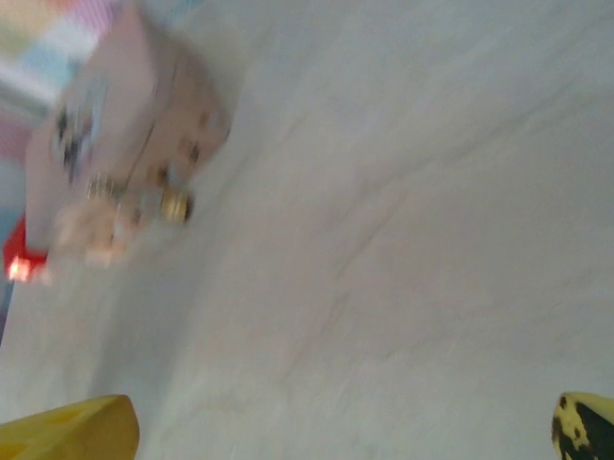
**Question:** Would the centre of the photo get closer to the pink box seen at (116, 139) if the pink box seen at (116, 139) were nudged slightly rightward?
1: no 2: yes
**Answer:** 2

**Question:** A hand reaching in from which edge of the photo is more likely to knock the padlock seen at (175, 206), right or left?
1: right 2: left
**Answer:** 2

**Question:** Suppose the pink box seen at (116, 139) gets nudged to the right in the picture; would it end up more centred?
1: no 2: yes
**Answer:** 2

